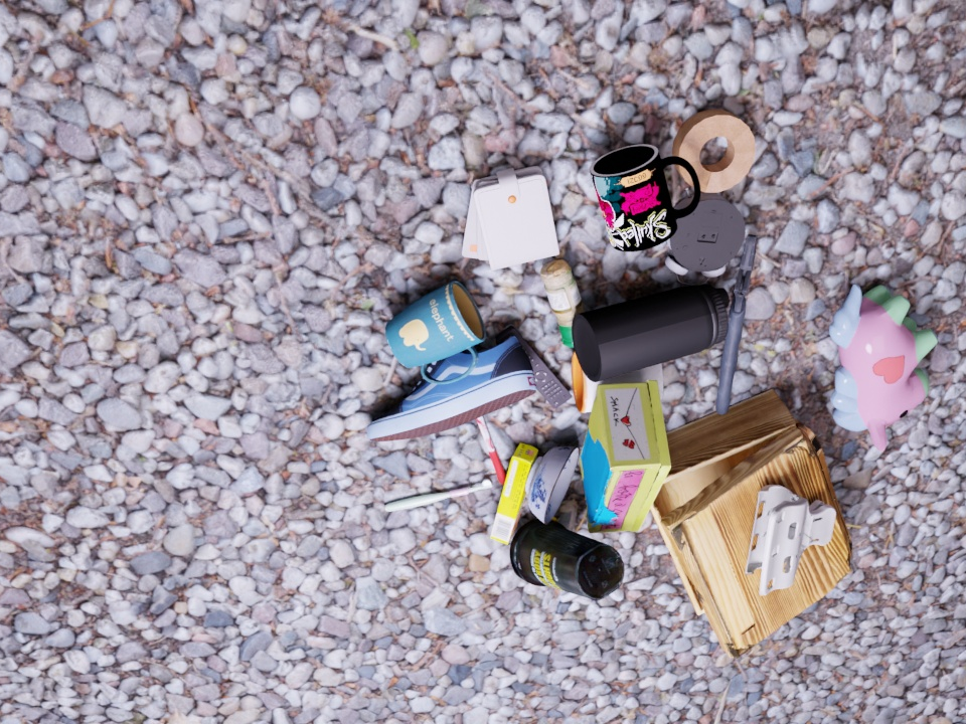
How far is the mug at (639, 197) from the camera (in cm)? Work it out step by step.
Edge pixels: (594, 189), (700, 189)
Actual size across the line of sight ≈ 12.4 cm
Size in the image = 700 - 594 = 106 px
Focal length ≈ 920 px
Depth = focal length × actual size / size in the image = 920 × 12.4 / 106 = 107.6 cm
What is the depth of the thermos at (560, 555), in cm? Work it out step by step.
Edge pixels: (510, 544), (623, 573)
Actual size across the line of sight ≈ 16.0 cm
Size in the image = √((623 - 510)² + (573 - 544)²) = 117 px
Depth = focal length × actual size / size in the image = 920 × 16.0 / 117 = 125.8 cm
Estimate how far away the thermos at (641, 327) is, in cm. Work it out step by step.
Edge pixels: (574, 351), (729, 309)
Actual size across the line of sight ≈ 20.0 cm
Size in the image = √((729 - 574)² + (351 - 309)²) = 161 px
Depth = focal length × actual size / size in the image = 920 × 20.0 / 161 = 114.3 cm
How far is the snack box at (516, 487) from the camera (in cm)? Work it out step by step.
Edge pixels: (527, 444), (498, 542)
Actual size across the line of sight ≈ 14.4 cm
Size in the image = √((527 - 498)² + (542 - 444)²) = 102 px
Depth = focal length × actual size / size in the image = 920 × 14.4 / 102 = 129.9 cm
